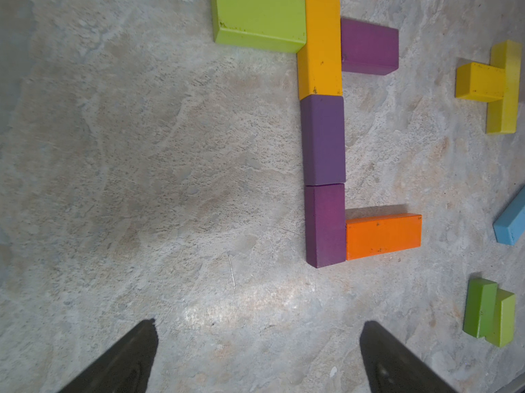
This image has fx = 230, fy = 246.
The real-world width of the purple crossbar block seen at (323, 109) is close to 31 mm.
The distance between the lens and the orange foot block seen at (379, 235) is 190 mm.
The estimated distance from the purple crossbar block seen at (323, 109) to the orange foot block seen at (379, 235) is 108 mm.
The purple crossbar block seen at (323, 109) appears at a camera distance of 160 mm.
